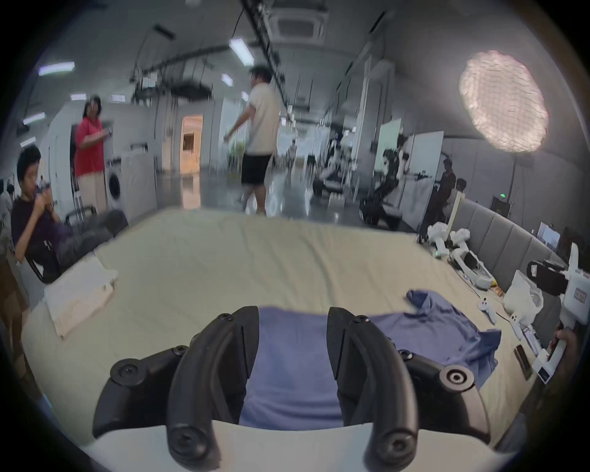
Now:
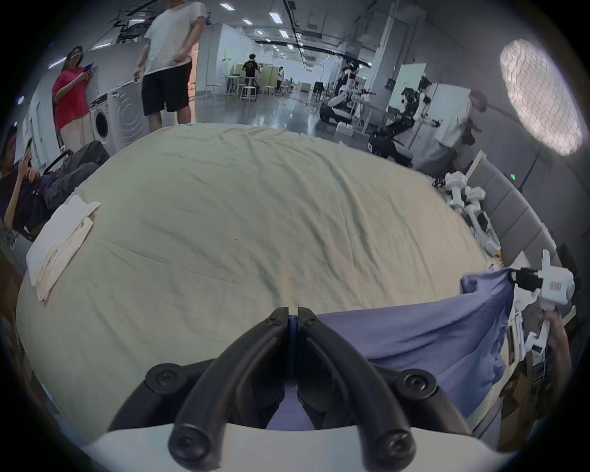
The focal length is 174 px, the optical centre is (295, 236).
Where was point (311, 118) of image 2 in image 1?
[306, 192]
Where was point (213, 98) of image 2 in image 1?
[216, 174]
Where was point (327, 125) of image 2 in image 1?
[320, 199]
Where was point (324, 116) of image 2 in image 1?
[316, 190]
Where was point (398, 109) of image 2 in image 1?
[382, 171]
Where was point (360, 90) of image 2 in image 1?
[347, 159]
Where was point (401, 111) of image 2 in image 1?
[385, 173]
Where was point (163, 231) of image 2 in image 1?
[173, 308]
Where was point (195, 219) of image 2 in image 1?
[198, 301]
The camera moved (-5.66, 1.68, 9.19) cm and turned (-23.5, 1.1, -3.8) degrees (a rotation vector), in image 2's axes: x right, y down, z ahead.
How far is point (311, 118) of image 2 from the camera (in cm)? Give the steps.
Match in image 1: (306, 192)
Lens distortion: too large to triangulate
Depth ≈ 325.3 cm
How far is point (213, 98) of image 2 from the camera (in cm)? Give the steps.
Match in image 1: (216, 174)
Lens distortion: too large to triangulate
Depth ≈ 383.5 cm
